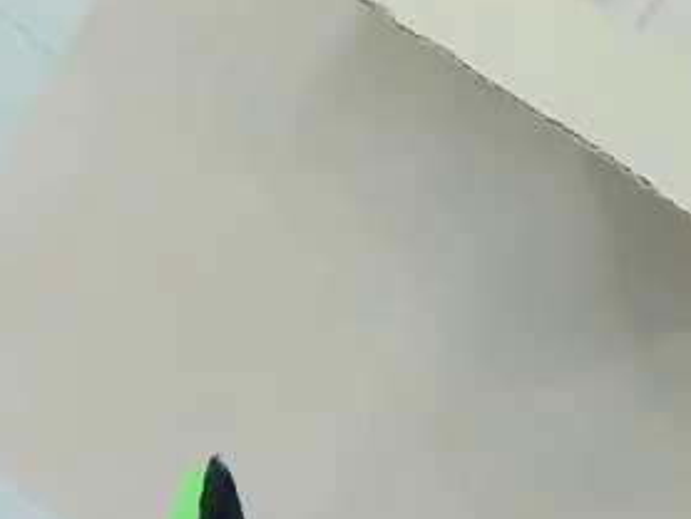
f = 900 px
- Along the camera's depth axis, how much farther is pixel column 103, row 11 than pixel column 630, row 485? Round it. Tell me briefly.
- Around 9 centimeters deeper.
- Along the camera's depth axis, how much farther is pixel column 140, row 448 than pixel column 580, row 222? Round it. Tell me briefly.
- Around 10 centimeters deeper.
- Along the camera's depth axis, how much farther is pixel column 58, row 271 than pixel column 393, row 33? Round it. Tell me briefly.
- Around 9 centimeters deeper.
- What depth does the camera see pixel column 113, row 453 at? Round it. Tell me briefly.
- Maybe 59 centimeters.
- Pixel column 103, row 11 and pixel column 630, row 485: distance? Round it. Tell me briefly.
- My estimate is 44 centimeters.
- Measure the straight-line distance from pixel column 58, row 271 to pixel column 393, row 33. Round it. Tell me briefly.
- Straight line: 28 centimeters.
